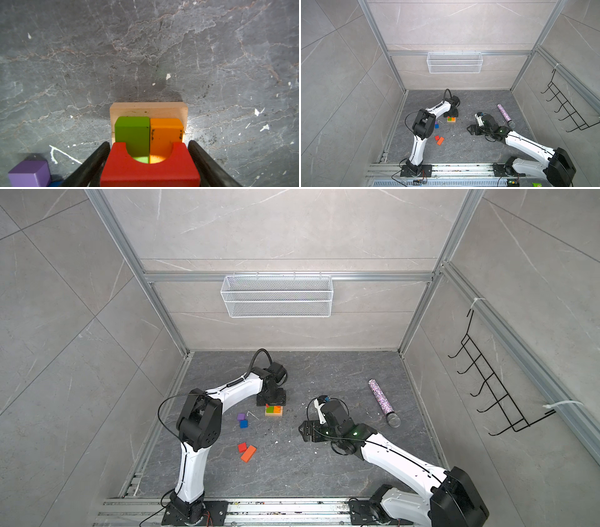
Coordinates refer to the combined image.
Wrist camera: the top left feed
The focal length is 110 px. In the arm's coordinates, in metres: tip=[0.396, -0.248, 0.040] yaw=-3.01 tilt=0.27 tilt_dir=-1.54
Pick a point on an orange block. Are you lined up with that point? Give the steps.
Orange block: pixel (166, 131)
Spot straight below the gripper: (148, 149)
Offset right in the image ≈ 0.016 m
Offset up in the image ≈ 0.018 m
Image right, in the arm's axes = (cos(yaw), sin(yaw)) = (cos(-3.01), sin(-3.01)) = (-0.991, -0.131)
Image up, in the arm's axes = (-sin(yaw), cos(yaw)) = (0.131, -0.991)
Move = offset right * image right + offset up * image up = 0.016 * (-0.991, -0.131) + 0.018 * (0.131, -0.991) = (-0.013, -0.020) m
Target = tip + move = (0.396, -0.248) + (-0.013, -0.020) = (0.383, -0.268) m
Distance to move = sqrt((-0.013)^2 + (-0.020)^2) = 0.024 m
Lined up (within 0.02 m)? 0.024 >= 0.02, so no
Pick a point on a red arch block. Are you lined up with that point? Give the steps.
Red arch block: pixel (149, 169)
Spot straight below the gripper: (148, 149)
Offset right in the image ≈ 0.000 m
Offset up in the image ≈ 0.007 m, after correcting for the viewing angle (in raw pixels, the point is below the landing spot)
Image right, in the arm's axes = (cos(yaw), sin(yaw)) = (cos(-3.01), sin(-3.01)) = (-0.991, -0.131)
Image up, in the arm's axes = (-sin(yaw), cos(yaw)) = (0.131, -0.991)
Move = offset right * image right + offset up * image up = 0.000 * (-0.991, -0.131) + 0.007 * (0.131, -0.991) = (0.001, -0.007) m
Target = tip + move = (0.396, -0.248) + (0.001, -0.007) = (0.397, -0.255) m
Distance to move = sqrt(0.001^2 + (-0.007)^2) = 0.007 m
Lined up (within 0.02 m)? 0.007 < 0.02, so yes
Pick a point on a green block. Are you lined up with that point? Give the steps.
Green block: pixel (131, 131)
Spot straight below the gripper: (148, 149)
Offset right in the image ≈ -0.014 m
Offset up in the image ≈ 0.019 m
Image right, in the arm's axes = (cos(yaw), sin(yaw)) = (cos(-3.01), sin(-3.01)) = (-0.991, -0.131)
Image up, in the arm's axes = (-sin(yaw), cos(yaw)) = (0.131, -0.991)
Move = offset right * image right + offset up * image up = -0.014 * (-0.991, -0.131) + 0.019 * (0.131, -0.991) = (0.016, -0.017) m
Target = tip + move = (0.396, -0.248) + (0.016, -0.017) = (0.412, -0.265) m
Distance to move = sqrt(0.016^2 + (-0.017)^2) = 0.023 m
Lined up (within 0.02 m)? 0.023 >= 0.02, so no
